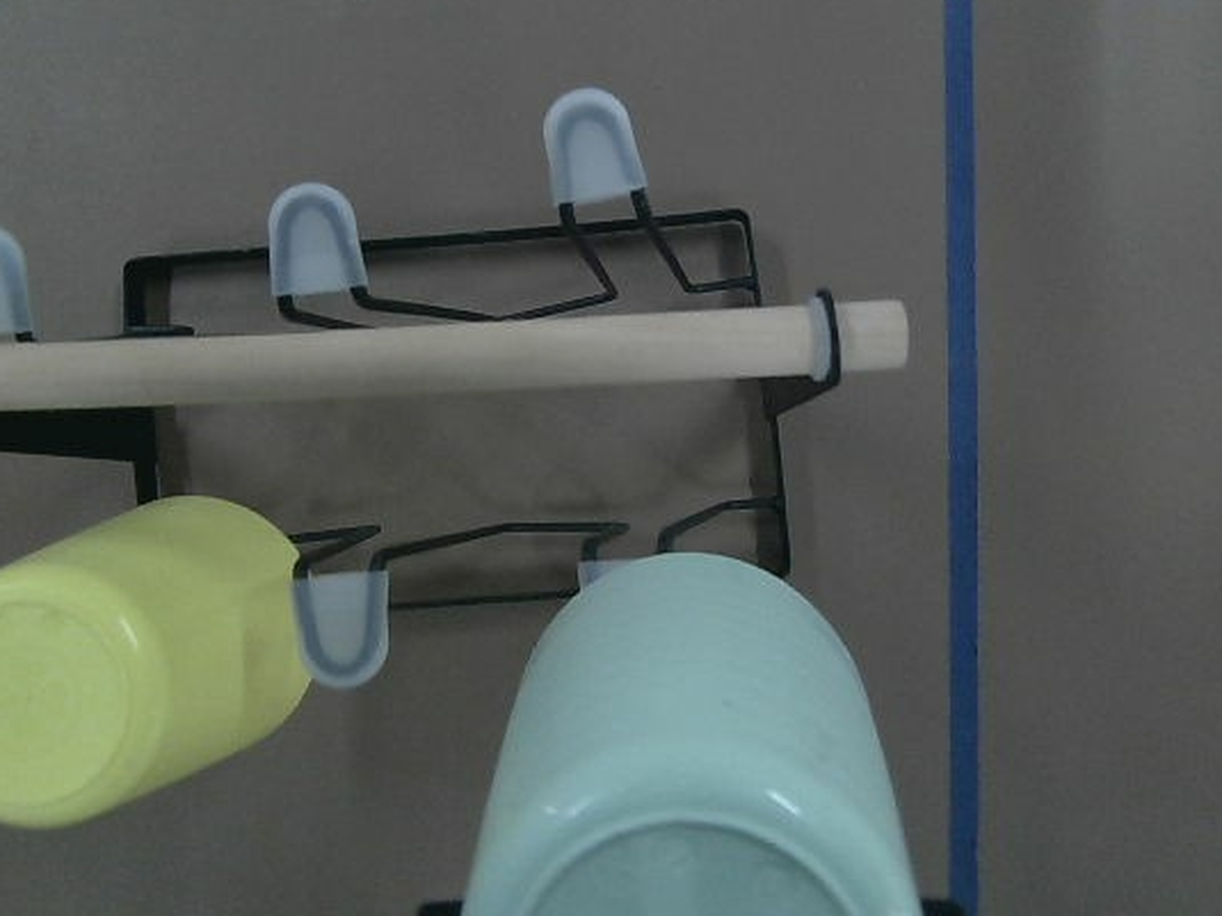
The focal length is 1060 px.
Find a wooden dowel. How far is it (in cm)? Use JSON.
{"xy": [745, 343], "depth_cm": 20.9}
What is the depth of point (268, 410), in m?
0.391
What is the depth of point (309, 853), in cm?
37.8
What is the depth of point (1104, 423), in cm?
37.7
